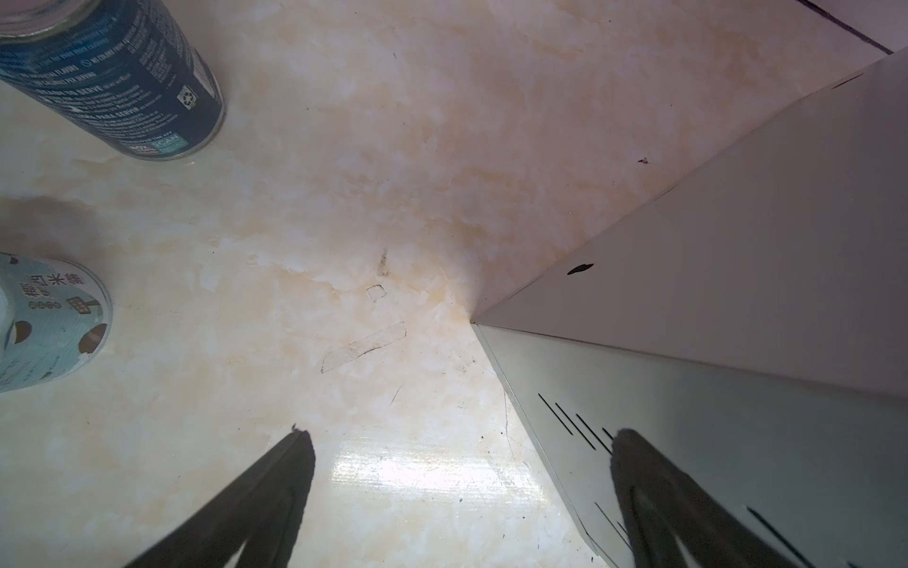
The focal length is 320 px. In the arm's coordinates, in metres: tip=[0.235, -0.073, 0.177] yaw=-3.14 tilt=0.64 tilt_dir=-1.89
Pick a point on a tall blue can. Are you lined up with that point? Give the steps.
Tall blue can: pixel (105, 60)
Where the gripper would land if lowered straight down: (408, 368)
Offset right in the image: about -0.154 m
Offset up in the image: about 0.151 m
Image right, in the arm's axes = (cos(yaw), sin(yaw)) = (cos(-3.14), sin(-3.14)) = (-1.000, -0.002)
Image up, in the arm's axes = (-sin(yaw), cos(yaw)) = (0.002, -1.000)
Move = offset right * image right + offset up * image up = -0.154 * (-1.000, -0.002) + 0.151 * (0.002, -1.000) = (0.154, -0.151) m
Target = tip + move = (0.235, -0.073) + (0.154, -0.151) = (0.389, -0.224) m
Distance to move = sqrt(0.154^2 + (-0.151)^2) = 0.216 m
Lined up (within 0.02 m)? 0.216 >= 0.02, so no
